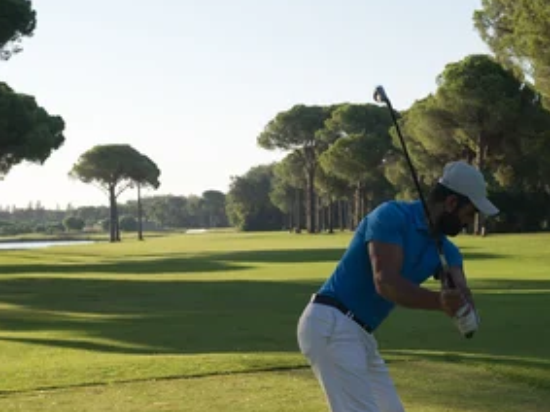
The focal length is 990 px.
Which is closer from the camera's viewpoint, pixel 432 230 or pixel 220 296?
pixel 432 230

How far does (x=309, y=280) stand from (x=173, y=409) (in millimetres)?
21992

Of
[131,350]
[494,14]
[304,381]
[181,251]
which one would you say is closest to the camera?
[304,381]

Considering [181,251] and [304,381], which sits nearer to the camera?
[304,381]

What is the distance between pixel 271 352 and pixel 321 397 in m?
3.94

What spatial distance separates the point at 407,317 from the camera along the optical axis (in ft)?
64.0

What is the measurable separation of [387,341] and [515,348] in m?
2.49

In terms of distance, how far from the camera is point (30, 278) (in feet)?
129

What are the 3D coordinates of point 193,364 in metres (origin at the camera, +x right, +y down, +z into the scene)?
(-1.05, 2.05, 13.01)

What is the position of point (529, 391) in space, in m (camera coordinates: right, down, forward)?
(2.63, 1.92, 10.05)

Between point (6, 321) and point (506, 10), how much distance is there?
42.3m

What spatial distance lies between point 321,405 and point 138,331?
30.1 ft

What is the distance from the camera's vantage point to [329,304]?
213 inches

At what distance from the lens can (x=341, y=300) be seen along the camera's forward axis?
17.7 feet

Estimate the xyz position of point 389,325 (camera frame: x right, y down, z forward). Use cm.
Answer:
(209, 218, 1800)

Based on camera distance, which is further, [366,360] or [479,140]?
[479,140]

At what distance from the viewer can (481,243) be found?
197 feet

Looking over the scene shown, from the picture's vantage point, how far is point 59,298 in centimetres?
2857

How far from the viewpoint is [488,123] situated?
74.5m

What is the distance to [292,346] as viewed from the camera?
14.9 m

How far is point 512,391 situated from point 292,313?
10828 millimetres

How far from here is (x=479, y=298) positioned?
22827mm

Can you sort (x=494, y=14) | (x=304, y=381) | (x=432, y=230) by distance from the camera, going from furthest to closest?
(x=494, y=14), (x=304, y=381), (x=432, y=230)
